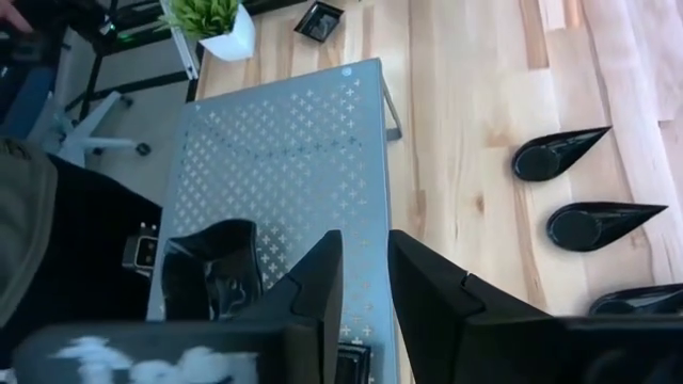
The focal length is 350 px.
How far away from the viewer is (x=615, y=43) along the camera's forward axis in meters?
0.396

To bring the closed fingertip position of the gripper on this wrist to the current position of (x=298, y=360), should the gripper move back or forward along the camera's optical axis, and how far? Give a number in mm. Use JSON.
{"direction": "back", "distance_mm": 70}

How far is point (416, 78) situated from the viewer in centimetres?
46.9

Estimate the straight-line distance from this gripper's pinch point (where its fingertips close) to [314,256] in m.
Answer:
0.030

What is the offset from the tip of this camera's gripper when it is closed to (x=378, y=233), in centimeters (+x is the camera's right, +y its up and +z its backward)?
(1.9, -1.5, -15.6)

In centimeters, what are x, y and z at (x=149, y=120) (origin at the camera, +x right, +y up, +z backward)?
(-103.8, 38.1, -188.5)

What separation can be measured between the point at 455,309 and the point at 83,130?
91.84 inches

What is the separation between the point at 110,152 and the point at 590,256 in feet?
7.253

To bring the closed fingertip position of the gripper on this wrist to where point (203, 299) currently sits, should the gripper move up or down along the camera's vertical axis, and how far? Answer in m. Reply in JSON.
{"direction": "down", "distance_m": 0.072}

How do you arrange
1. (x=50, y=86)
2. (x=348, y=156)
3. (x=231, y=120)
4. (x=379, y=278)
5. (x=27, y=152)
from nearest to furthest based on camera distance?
1. (x=379, y=278)
2. (x=348, y=156)
3. (x=231, y=120)
4. (x=27, y=152)
5. (x=50, y=86)

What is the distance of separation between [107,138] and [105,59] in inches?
25.34

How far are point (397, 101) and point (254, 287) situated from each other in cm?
31.0

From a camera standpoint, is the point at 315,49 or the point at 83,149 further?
the point at 83,149

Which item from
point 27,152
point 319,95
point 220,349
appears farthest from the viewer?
point 27,152

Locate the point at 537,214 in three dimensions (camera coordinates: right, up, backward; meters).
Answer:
(0.213, -0.027, -0.370)

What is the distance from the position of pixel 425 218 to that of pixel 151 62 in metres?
2.199

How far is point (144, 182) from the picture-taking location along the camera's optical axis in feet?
5.745

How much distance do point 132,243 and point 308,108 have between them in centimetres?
33.8

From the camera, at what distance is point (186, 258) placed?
0.284 m

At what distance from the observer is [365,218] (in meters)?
0.272

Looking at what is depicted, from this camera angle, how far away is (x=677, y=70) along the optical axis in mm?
366

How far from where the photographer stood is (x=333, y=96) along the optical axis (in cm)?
31.6

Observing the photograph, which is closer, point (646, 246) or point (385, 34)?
point (646, 246)

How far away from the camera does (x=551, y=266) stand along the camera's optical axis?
0.352 m

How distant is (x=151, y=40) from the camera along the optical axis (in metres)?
0.675

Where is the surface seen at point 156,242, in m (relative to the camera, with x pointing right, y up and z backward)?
(-0.264, -0.077, -0.497)

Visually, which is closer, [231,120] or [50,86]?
[231,120]
